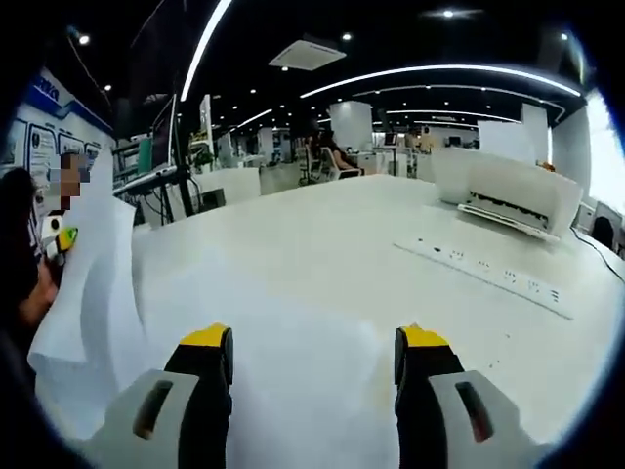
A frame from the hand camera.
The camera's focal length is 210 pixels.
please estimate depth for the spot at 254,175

192 centimetres.

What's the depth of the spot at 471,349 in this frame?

That's 10 centimetres.

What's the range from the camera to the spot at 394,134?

Estimated at 287 centimetres.

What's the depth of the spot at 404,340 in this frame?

Roughly 8 centimetres from the viewpoint.

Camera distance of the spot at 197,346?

It's about 8 centimetres away.

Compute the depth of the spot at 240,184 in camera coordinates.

It's 189 centimetres away.

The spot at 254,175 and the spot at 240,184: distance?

I get 16 centimetres.

